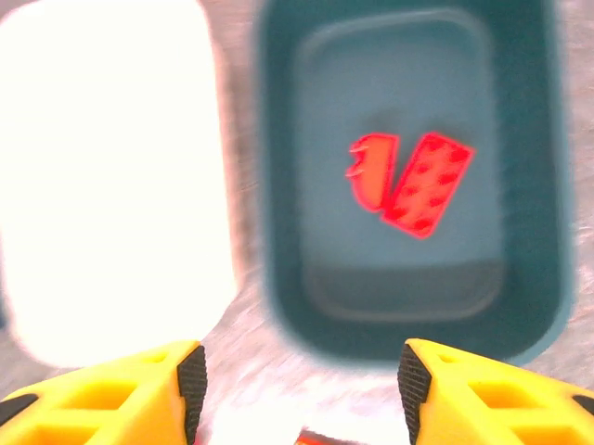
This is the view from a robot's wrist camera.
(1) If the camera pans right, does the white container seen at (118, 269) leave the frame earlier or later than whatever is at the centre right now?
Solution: earlier
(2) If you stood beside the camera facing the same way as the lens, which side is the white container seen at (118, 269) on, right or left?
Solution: left
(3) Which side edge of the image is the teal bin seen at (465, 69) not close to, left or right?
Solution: left
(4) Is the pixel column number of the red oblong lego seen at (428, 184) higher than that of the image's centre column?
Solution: yes
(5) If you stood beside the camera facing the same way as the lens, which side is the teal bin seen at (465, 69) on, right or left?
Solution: right
